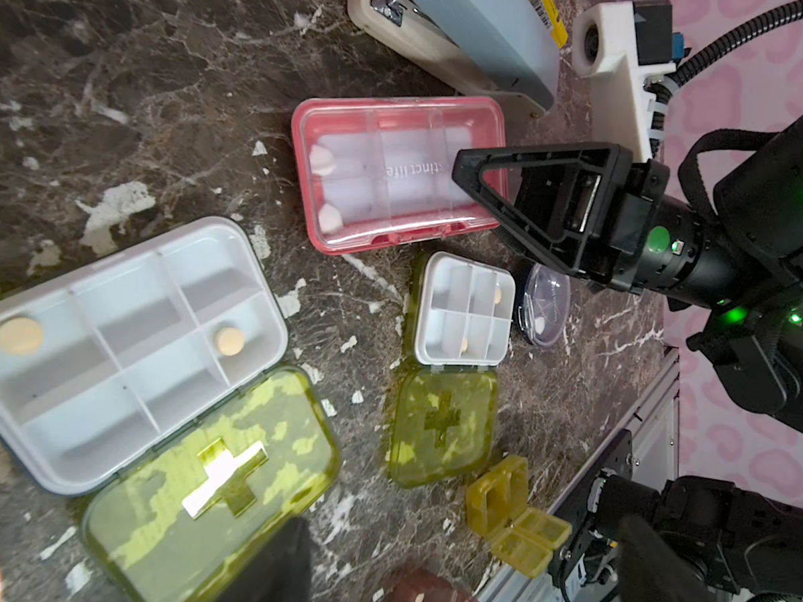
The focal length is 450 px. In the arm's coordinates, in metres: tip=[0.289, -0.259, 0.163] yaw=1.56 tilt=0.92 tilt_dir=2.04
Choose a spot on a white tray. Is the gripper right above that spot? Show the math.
White tray: at (126, 372)
Where the gripper would land: (208, 399)
Offset right in the picture ~ -0.027 m
Offset up in the picture ~ 0.017 m
Picture right, in the arm's axes = (cos(yaw), sin(yaw)) = (cos(1.56), sin(1.56)) = (0.011, 1.000)
Picture up, in the arm's axes = (-sin(yaw), cos(yaw)) = (-1.000, 0.011)
Move = offset right * picture right + offset up * picture up = -0.027 * (0.011, 1.000) + 0.017 * (-1.000, 0.011) = (-0.017, -0.027) m
Goal = tip + move = (0.289, -0.259) + (-0.017, -0.027) = (0.272, -0.286) m
Distance to move = sqrt((-0.017)**2 + (-0.027)**2) = 0.032 m
Lined up (within 0.02 m)? 0.032 >= 0.02, so no
